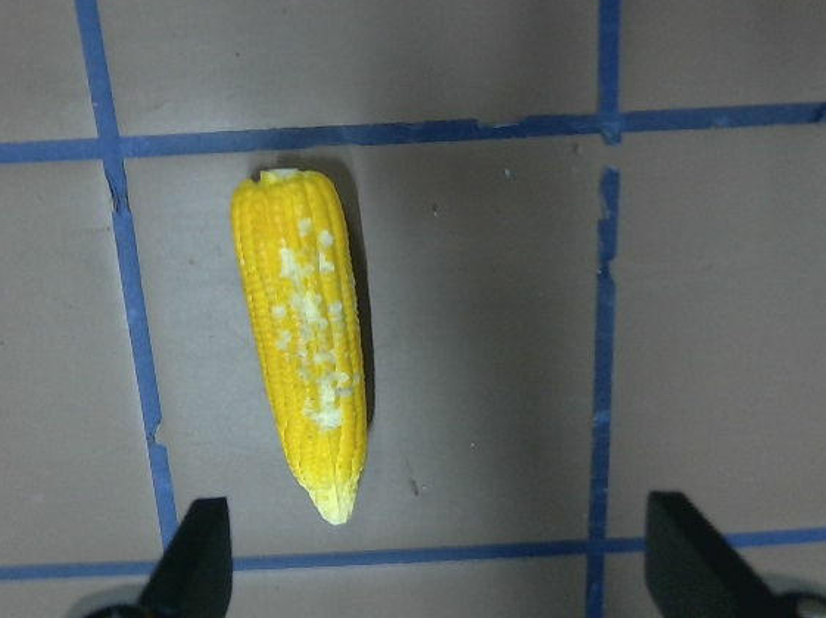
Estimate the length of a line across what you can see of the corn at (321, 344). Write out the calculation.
Physical span ≈ 4.7 cm
Opposite edges: (258, 354), (360, 338)
Span in the image = √((360 − 258)² + (354 − 338)²) = 103 px
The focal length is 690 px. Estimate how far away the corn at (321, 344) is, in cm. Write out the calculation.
Depth = focal length × physical span / span in the image = 690 × 4.7 / 103 = 31.5 cm
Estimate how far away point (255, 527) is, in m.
0.388
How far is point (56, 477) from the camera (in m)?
0.377
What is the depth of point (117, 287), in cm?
34.4
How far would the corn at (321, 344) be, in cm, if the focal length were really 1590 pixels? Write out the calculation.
Depth = focal length × physical span / span in the image = 1590 × 4.7 / 103 = 72.6 cm
